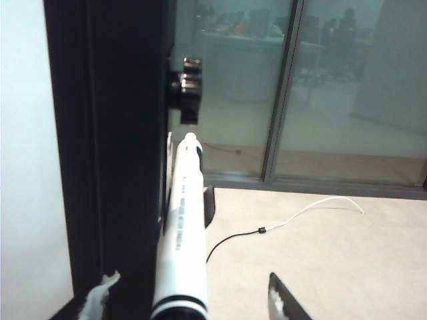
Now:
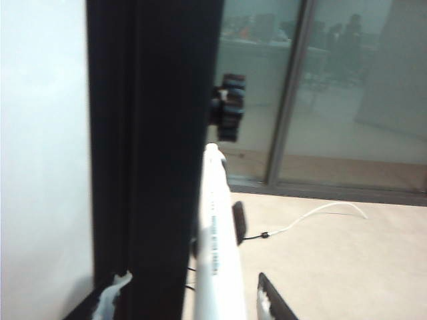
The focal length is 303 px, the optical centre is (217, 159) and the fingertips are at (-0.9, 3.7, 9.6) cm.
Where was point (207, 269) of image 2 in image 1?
[172, 245]
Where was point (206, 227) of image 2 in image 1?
[175, 208]
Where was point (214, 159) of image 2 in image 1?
[190, 146]
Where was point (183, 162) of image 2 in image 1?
[145, 144]
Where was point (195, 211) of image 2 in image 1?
[162, 192]
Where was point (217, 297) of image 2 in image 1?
[177, 269]
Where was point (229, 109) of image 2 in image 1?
[187, 90]
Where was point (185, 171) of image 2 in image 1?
[147, 153]
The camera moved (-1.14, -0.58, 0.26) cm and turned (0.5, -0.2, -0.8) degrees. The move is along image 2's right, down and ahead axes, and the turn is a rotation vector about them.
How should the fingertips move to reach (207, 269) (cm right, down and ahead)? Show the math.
In image 1: (172, 245)
Lens distortion: small
With the camera's turn undone = (172, 245) rotated by (-0.5, 0.2, 0.8) degrees = (172, 247)
Parallax in x = 172 - 207 = -35 px
Pixels from centre = 172 - 217 = -45 px
Depth = (focal length * move right - pixels from centre * move ahead) / parallax = (303 * (-1.14) - (-45) * 0.26) / (-35) = (-345.42 - (-11.7)) / (-35) = -333.72 / (-35) = 9.5 cm
Right of the camera = (x - centre x) * depth / focal length = (207 - 217) * 9.5 / 303 = -0.3 cm
Down from the camera = (y - centre y) * depth / focal length = (269 - 159) * 9.5 / 303 = 3.4 cm
Offset = (right, down, depth) - fingertips = (-0.3, 3.4, 9.5) - (-0.9, 3.7, 9.6) = (0.6, -0.3, -0.1) cm
Is that point where the fingertips would close? yes
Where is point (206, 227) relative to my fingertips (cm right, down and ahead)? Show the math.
In image 1: (175, 208)
Lens distortion: small
With the camera's turn undone = (175, 208) rotated by (-0.5, 0.2, 0.8) degrees = (175, 210)
Parallax in x = 175 - 206 = -31 px
Pixels from centre = 175 - 217 = -42 px
Depth = (focal length * move right - pixels from centre * move ahead) / parallax = (303 * (-1.14) - (-42) * 0.26) / (-31) = (-345.42 - (-10.92)) / (-31) = -334.5 / (-31) = 10.8 cm
Right of the camera = (x - centre x) * depth / focal length = (206 - 217) * 10.8 / 303 = -0.4 cm
Down from the camera = (y - centre y) * depth / focal length = (227 - 159) * 10.8 / 303 = 2.4 cm
Offset = (right, down, depth) - fingertips = (-0.4, 2.4, 10.8) - (-0.9, 3.7, 9.6) = (0.5, -1.3, 1.2) cm
Is that point where the fingertips would close? no
